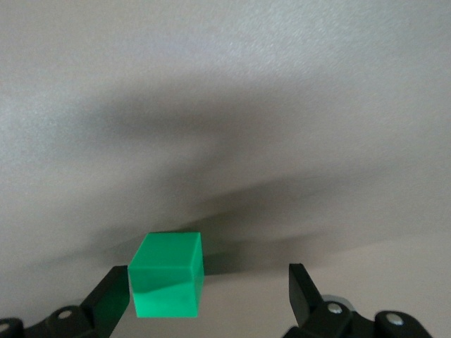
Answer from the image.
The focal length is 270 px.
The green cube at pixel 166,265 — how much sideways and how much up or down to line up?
Left 2.1 cm, then up 1.3 cm
